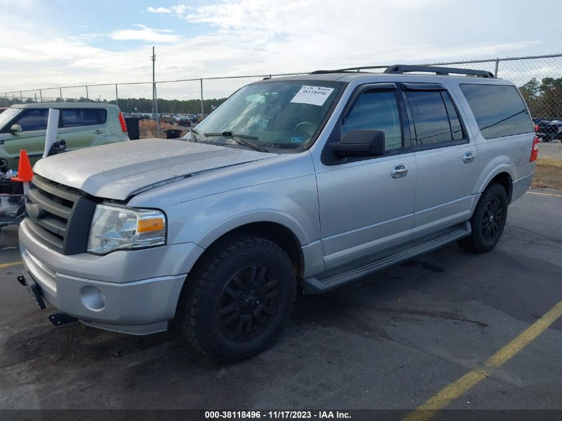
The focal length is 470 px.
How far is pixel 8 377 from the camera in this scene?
2.97 meters

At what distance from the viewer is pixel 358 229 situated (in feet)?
12.2

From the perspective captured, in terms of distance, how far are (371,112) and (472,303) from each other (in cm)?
192

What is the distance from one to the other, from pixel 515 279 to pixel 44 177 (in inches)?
173

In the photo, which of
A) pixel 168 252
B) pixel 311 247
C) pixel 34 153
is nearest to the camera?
pixel 168 252

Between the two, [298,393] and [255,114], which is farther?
[255,114]

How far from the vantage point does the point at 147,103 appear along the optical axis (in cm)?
1936

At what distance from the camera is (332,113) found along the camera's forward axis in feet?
11.8

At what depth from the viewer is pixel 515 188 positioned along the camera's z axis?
557cm

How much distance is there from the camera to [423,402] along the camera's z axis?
9.01ft

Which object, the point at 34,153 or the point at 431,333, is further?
the point at 34,153

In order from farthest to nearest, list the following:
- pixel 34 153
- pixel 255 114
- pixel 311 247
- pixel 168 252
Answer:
1. pixel 34 153
2. pixel 255 114
3. pixel 311 247
4. pixel 168 252

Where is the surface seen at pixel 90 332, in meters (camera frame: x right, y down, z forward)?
(-1.45, 0.93, 3.56)

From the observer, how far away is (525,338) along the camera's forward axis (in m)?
3.54

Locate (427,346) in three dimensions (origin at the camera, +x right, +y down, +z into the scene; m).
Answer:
(1.06, 0.98, 3.41)

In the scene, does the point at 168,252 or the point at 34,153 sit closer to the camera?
the point at 168,252

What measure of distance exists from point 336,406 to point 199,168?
166cm

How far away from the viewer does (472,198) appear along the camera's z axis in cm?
491

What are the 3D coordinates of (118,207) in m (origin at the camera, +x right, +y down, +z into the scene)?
(-0.92, -0.02, 2.65)

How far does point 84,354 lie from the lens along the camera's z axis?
3256 mm

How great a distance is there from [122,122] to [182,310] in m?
8.19

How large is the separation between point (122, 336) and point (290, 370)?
1345mm

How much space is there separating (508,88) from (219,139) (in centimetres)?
376
